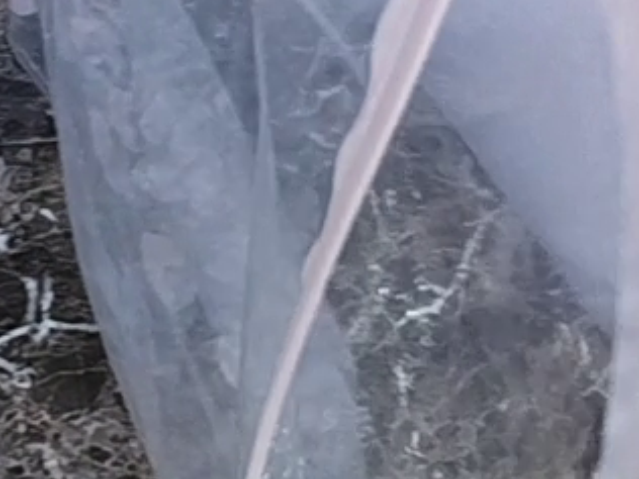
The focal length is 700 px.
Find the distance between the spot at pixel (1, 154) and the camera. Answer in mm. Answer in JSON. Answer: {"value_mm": 326}
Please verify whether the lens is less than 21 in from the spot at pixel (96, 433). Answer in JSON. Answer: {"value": true}
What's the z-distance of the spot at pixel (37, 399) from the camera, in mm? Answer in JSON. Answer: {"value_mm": 282}
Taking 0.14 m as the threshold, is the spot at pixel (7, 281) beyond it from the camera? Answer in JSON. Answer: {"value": true}
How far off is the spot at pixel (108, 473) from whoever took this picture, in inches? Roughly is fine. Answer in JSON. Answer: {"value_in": 11}
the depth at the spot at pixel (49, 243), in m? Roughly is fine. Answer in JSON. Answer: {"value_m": 0.32}
